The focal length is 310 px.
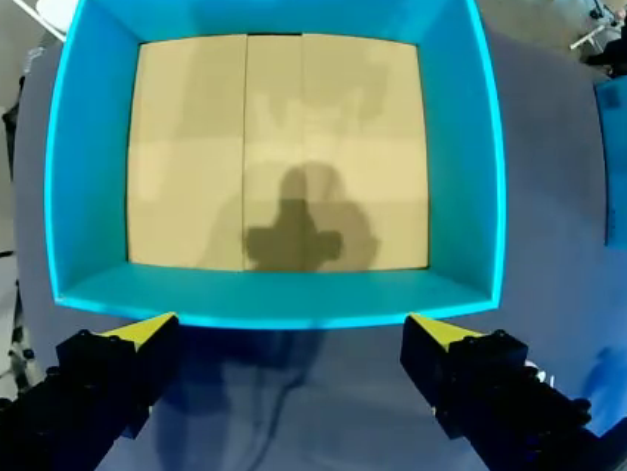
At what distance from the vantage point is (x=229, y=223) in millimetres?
335

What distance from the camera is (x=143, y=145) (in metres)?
0.316

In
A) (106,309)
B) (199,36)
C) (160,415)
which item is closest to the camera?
(106,309)

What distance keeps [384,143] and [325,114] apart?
0.245ft

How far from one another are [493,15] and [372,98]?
1.422 m

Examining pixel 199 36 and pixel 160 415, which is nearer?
pixel 199 36

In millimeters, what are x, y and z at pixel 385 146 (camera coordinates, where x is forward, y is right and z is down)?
(338, 83, -99)

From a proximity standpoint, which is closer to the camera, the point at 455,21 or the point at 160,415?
the point at 455,21

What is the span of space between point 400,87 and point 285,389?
396mm

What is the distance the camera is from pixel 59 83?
0.177 metres

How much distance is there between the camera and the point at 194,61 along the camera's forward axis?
1.012 ft

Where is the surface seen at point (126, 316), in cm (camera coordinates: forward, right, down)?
(20.3, -14.1, 6.6)

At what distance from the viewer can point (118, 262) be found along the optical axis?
30.7 centimetres

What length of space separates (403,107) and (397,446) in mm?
482

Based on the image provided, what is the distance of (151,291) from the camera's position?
0.794 feet

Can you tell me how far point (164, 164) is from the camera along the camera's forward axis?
0.321m

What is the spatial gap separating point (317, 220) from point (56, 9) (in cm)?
115.4

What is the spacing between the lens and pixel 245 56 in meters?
0.313

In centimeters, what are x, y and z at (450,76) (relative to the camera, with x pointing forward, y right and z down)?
(26.1, 14.1, -15.4)

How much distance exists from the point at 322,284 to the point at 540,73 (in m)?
0.465

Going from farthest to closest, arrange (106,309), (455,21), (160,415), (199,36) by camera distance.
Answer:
(160,415) → (199,36) → (455,21) → (106,309)

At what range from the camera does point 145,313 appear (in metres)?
0.203

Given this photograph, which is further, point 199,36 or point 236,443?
point 236,443
